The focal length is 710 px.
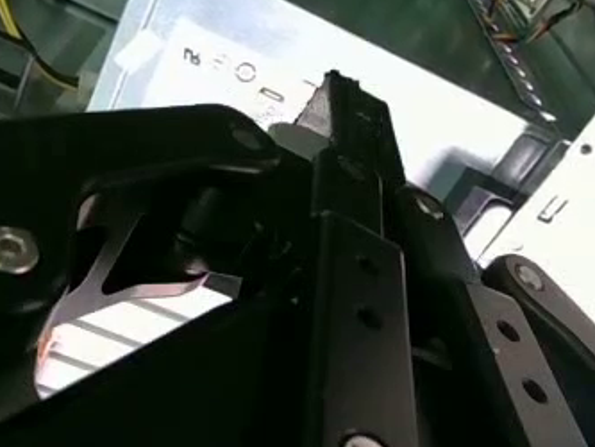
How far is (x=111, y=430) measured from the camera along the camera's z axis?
6.8 cm

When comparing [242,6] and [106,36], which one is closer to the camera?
[242,6]

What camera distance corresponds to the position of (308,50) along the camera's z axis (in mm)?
213

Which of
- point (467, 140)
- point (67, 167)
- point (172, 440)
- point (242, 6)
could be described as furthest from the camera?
point (467, 140)

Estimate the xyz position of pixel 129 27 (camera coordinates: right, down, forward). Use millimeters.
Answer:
(-51, -59, 211)

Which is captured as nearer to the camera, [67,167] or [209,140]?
[67,167]

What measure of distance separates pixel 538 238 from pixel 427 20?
0.091m

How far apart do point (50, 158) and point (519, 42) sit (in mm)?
238

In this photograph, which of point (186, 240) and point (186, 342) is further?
point (186, 240)

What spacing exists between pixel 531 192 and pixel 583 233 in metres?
0.238

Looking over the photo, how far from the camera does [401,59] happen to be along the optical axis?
0.214m

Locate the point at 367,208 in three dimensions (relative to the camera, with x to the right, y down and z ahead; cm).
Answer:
(1.1, -0.3, 11.4)

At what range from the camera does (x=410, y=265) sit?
0.115m

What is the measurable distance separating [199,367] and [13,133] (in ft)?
0.133

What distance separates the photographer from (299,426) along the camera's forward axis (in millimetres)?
70

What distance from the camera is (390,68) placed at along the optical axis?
0.707 feet

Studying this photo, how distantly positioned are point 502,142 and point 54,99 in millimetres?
173

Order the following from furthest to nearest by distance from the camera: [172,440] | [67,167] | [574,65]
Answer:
1. [574,65]
2. [67,167]
3. [172,440]

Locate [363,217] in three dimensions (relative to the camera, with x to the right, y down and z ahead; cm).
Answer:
(1.0, -0.1, 11.1)

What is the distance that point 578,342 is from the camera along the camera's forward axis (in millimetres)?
111

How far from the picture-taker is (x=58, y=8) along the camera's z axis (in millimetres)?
349

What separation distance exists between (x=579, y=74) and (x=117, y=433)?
239 mm

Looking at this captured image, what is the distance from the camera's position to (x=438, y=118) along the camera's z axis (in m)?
0.225
